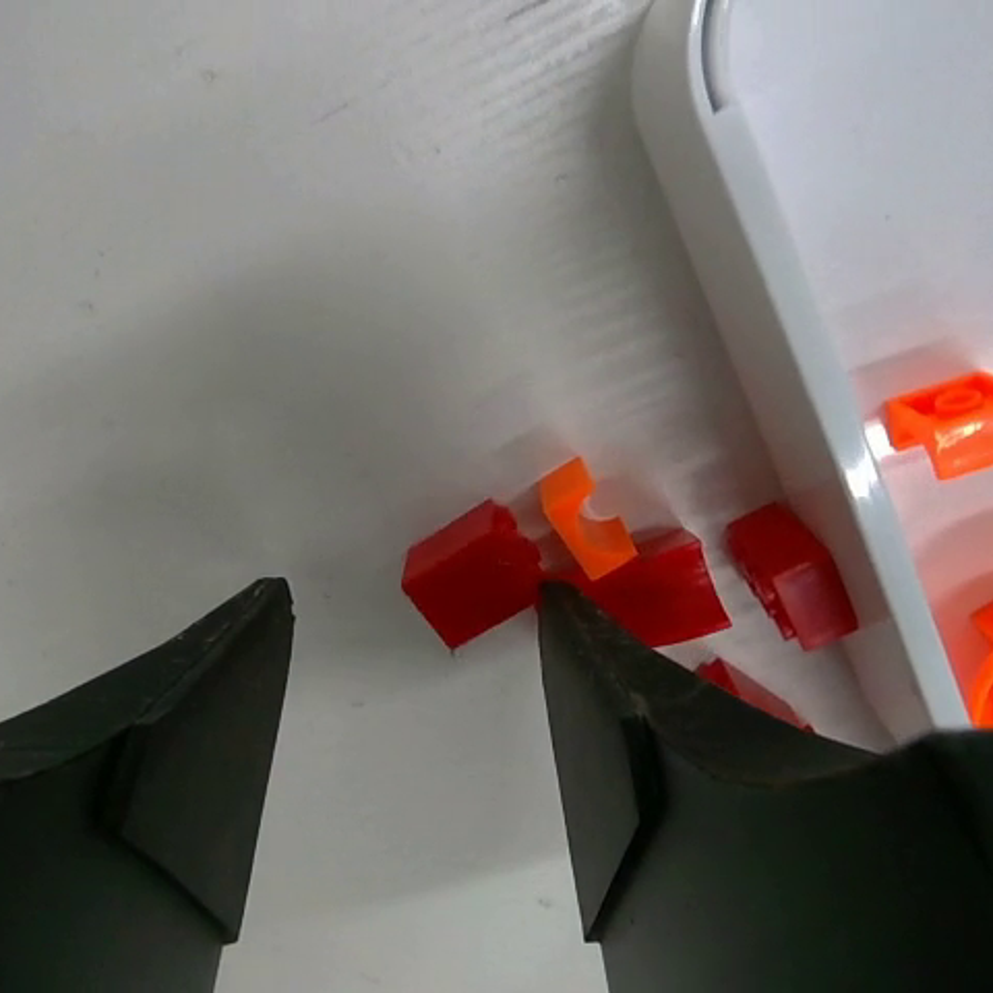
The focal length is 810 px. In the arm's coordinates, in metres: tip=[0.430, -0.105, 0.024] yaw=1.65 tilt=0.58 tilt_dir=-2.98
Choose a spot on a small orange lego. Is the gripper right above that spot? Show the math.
Small orange lego: pixel (975, 423)
Going straight down, the gripper lands at: (408, 596)
Gap right in the picture ~ 0.088 m
Gap up in the picture ~ 0.035 m
Picture right, in the arm's axes = (cos(yaw), sin(yaw)) = (cos(1.65), sin(1.65)) = (-0.079, 0.997)
Picture up, in the arm's axes = (-sin(yaw), cos(yaw)) = (-0.997, -0.079)
Move = gap right * picture right + gap up * picture up = 0.088 * (-0.079, 0.997) + 0.035 * (-0.997, -0.079) = (-0.042, 0.085) m
Goal = tip + move = (0.430, -0.105) + (-0.042, 0.085) = (0.388, -0.020) m
Length of the move = sqrt((-0.042)**2 + 0.085**2) = 0.095 m
Lined up (within 0.02 m)? 0.095 >= 0.02, so no
